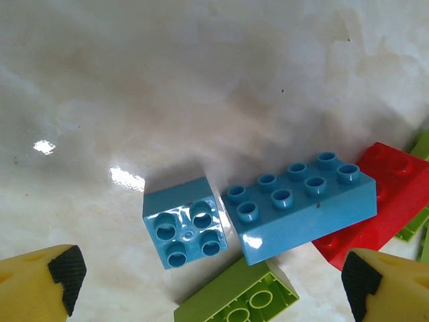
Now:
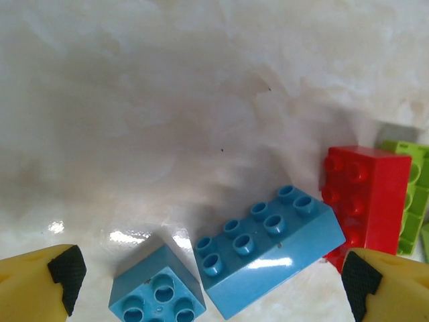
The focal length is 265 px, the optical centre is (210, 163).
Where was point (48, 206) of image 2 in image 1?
[93, 100]
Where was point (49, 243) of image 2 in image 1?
[84, 140]
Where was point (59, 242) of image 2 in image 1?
[95, 142]
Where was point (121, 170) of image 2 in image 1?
[178, 82]
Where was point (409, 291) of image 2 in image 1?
on the gripper
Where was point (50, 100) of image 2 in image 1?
out of view
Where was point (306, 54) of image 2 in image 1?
[397, 12]
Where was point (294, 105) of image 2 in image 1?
[365, 65]
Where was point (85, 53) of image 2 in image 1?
out of view
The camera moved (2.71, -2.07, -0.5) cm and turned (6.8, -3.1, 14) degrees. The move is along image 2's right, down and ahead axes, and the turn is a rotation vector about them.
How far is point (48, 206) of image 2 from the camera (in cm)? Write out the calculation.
Same point in image 1: (93, 100)
Lens distortion: small
Without the rotation = (93, 100) rotated by (-6.8, 3.1, -14) degrees = (104, 160)
Shift in x = 104 - 48 = 56 px
Pixels from centre = 104 - 210 = -106 px
Depth = (focal length · move right - pixels from centre · move ahead) / shift = (265 · 2.71 - (-106) · (-0.5)) / 56 = (718.15 - 53) / 56 = 665.15 / 56 = 11.9 cm
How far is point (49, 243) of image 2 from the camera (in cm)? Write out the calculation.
Same point in image 1: (84, 140)
Lens distortion: small
Without the rotation = (84, 140) rotated by (-6.8, 3.1, -14) degrees = (103, 200)
Shift in x = 103 - 49 = 54 px
Pixels from centre = 103 - 210 = -107 px
Depth = (focal length · move right - pixels from centre · move ahead) / shift = (265 · 2.71 - (-107) · (-0.5)) / 54 = (718.15 - 53.5) / 54 = 664.65 / 54 = 12.3 cm
